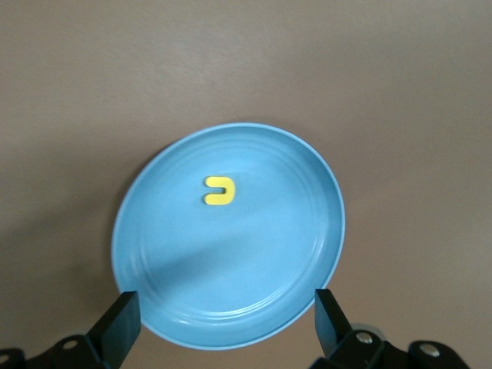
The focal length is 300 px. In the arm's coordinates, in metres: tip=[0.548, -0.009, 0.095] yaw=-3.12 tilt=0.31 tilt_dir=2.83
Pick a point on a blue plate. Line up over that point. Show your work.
Blue plate: pixel (224, 267)
Where the gripper would land: (201, 233)
Offset right in the image ≈ 0.019 m
Offset up in the image ≈ -0.034 m
Image right, in the arm's axes = (cos(yaw), sin(yaw)) = (cos(-3.12), sin(-3.12)) = (-1.000, -0.022)
Image up, in the arm's axes = (-sin(yaw), cos(yaw)) = (0.022, -1.000)
Move = offset right * image right + offset up * image up = 0.019 * (-1.000, -0.022) + (-0.034) * (0.022, -1.000) = (-0.020, 0.034) m
Target = tip + move = (0.548, -0.009) + (-0.020, 0.034) = (0.528, 0.025) m
Distance to move = sqrt((-0.020)^2 + 0.034^2) = 0.039 m
Lined up before the move (within 0.02 m)? 0.039 >= 0.02, so no
